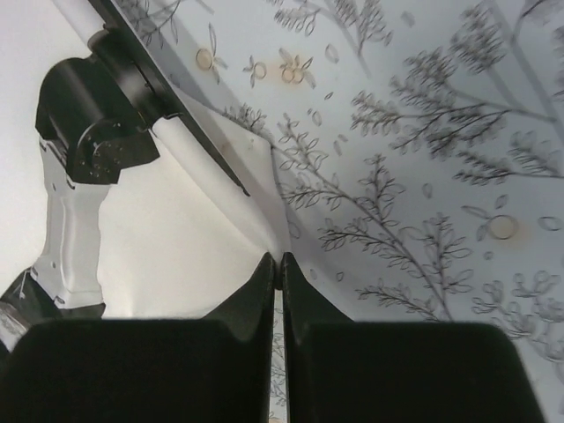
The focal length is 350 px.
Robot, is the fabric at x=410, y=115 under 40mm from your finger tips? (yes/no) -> No
